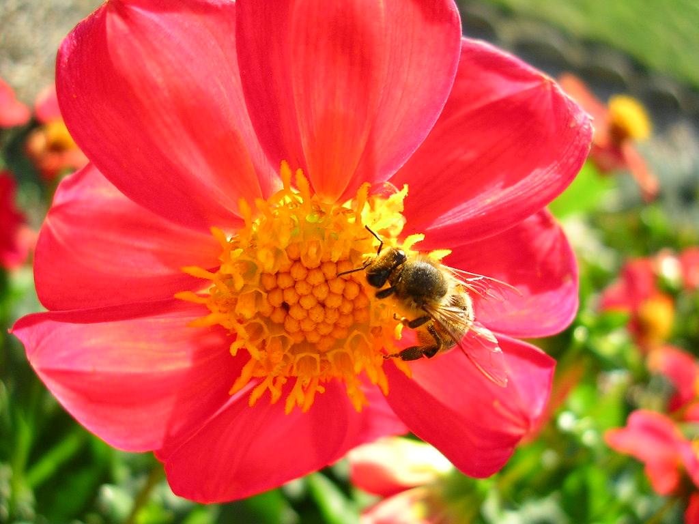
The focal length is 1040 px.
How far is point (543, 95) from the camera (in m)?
0.09
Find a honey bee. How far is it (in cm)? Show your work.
Position in the image: (437, 308)
Edge pixels: (366, 228), (506, 372)
Span in the image = sqrt((506 - 366)^2 + (372 - 228)^2) = 201 px
True span ≈ 1.7 cm
Depth = focal length * true span / span in the image = 1040 * 1.7 / 201 = 8.8 cm
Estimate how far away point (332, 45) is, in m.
0.08
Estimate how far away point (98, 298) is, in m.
0.08
